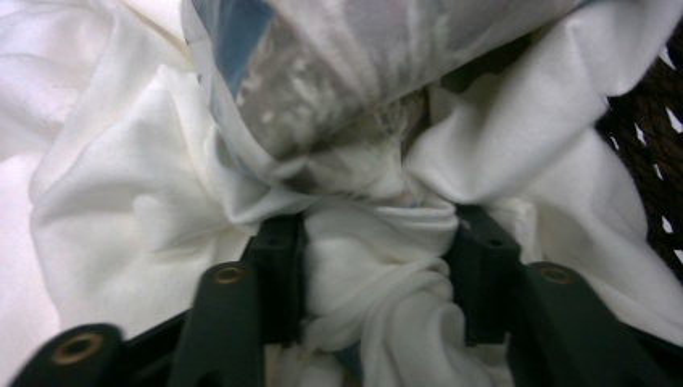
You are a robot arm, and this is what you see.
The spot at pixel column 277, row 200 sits 9 centimetres from the camera.
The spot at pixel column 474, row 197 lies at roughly 9 centimetres from the camera.
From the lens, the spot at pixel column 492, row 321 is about 7 centimetres away.
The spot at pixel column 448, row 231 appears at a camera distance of 8 centimetres.
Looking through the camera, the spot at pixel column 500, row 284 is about 7 centimetres away.
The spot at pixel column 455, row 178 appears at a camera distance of 9 centimetres.
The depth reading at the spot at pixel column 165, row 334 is 6 centimetres.
